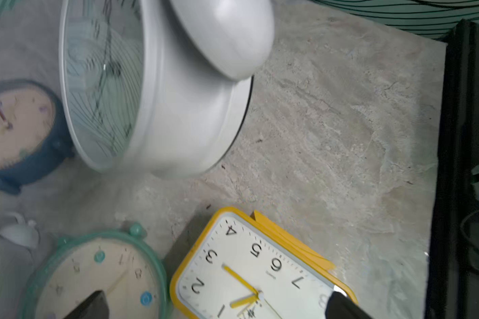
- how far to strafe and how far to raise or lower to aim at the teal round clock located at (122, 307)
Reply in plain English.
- The lateral and vertical move bringing the gripper in line with the teal round clock located at (122, 307) is 8.3 centimeters left and 10.7 centimeters down.
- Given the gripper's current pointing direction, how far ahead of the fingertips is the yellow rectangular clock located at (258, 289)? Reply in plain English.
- The fingertips would draw level with the yellow rectangular clock located at (258, 289) after a forward move of 7.4 centimeters.
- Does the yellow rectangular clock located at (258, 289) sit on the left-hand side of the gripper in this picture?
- No.
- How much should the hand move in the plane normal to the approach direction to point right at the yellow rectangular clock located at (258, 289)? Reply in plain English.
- The sideways and vertical offset from the gripper's axis to the yellow rectangular clock located at (258, 289) is 3.7 centimeters right and 9.3 centimeters down.
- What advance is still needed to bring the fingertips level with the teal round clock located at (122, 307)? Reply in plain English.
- In the pointing direction, the distance still to close between the jaws and the teal round clock located at (122, 307) is 6.7 centimeters.
